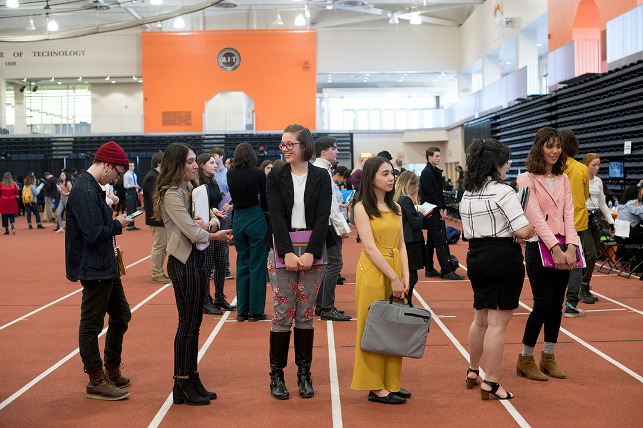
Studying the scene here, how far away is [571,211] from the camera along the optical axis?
13.0ft

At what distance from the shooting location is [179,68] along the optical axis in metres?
28.9

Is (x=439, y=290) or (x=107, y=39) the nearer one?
(x=439, y=290)

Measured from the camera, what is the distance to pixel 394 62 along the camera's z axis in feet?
96.9

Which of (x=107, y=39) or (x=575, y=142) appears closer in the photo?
(x=575, y=142)

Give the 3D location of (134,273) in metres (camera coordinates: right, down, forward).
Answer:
(-2.73, 0.87, 8.94)

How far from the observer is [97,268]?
356 cm

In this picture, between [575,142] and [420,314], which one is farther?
[575,142]

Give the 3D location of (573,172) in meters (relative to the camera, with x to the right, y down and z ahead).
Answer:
(2.00, -0.33, 4.85)

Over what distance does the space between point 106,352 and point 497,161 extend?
2677 millimetres

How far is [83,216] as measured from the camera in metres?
3.50

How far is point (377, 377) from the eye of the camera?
3.55m

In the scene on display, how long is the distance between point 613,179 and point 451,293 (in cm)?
631

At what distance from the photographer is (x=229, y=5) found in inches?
1084

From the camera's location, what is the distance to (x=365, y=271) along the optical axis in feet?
11.7

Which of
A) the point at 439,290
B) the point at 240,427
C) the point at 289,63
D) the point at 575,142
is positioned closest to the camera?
the point at 240,427

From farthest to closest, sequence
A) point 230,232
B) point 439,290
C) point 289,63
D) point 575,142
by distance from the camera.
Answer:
1. point 289,63
2. point 439,290
3. point 575,142
4. point 230,232

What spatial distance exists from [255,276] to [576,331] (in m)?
2.83

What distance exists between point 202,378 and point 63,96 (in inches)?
1324

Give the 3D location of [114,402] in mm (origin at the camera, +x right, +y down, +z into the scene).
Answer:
(-1245, 1134, 3674)

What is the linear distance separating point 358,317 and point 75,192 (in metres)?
1.80

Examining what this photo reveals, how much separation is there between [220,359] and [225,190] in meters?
3.70

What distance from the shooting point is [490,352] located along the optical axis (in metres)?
3.54
